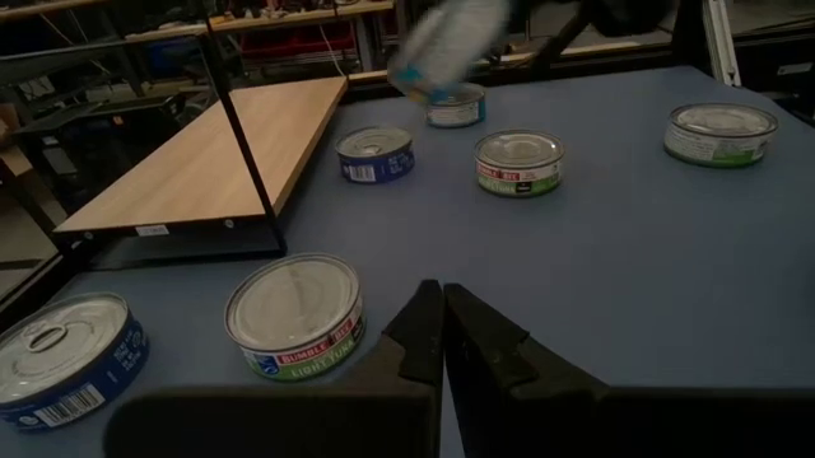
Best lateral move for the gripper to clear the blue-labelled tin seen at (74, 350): right.
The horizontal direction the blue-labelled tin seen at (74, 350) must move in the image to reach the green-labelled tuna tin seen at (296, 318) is right.
